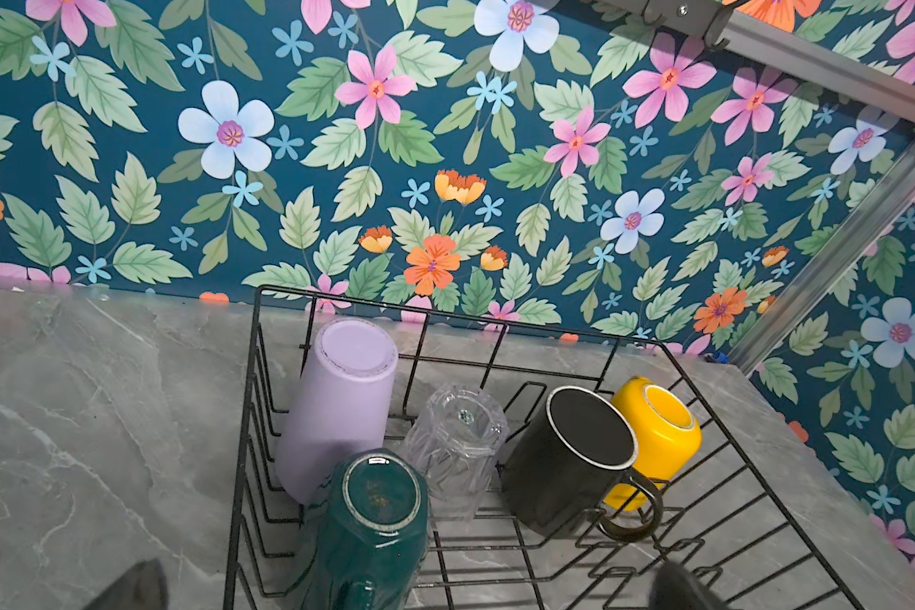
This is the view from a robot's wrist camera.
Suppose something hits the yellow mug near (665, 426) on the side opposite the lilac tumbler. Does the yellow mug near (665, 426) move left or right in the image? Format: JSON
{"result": "left"}
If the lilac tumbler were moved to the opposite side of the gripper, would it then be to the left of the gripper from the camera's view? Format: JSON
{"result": "no"}
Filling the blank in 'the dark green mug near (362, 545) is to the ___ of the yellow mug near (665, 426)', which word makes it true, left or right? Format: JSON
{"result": "left"}
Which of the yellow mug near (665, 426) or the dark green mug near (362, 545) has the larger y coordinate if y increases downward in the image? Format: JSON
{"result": "the dark green mug"}
